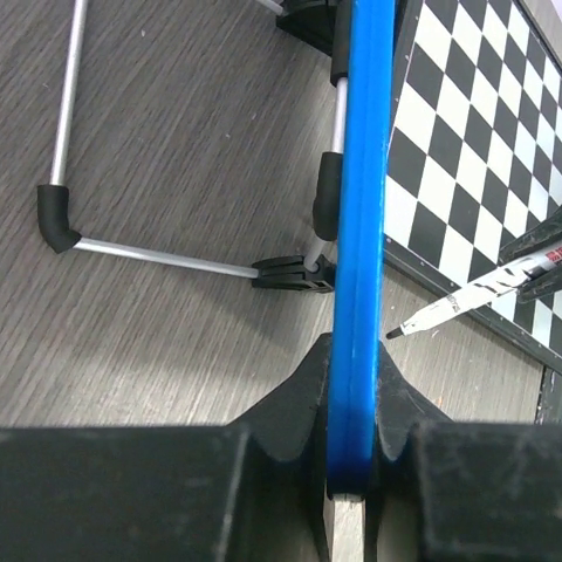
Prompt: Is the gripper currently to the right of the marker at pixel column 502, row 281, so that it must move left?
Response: no

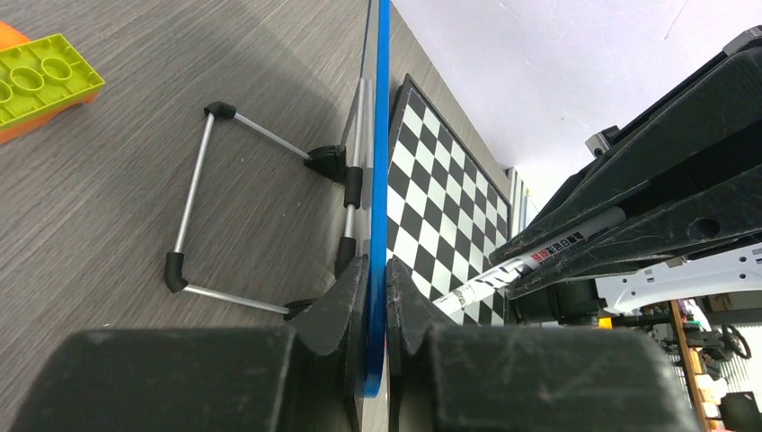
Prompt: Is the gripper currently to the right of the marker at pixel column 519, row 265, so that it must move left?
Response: no

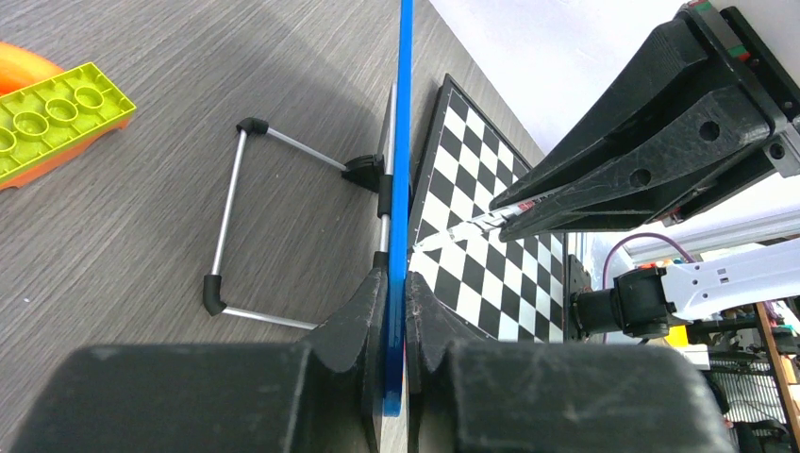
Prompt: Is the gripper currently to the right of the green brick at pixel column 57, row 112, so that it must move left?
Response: yes

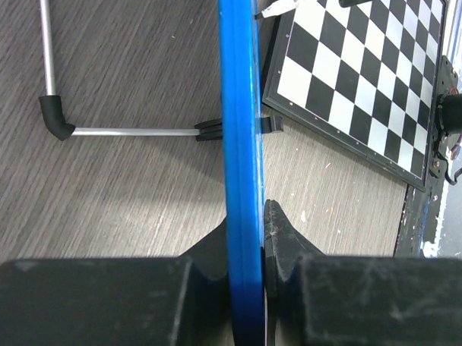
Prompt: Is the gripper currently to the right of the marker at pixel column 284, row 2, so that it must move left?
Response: no

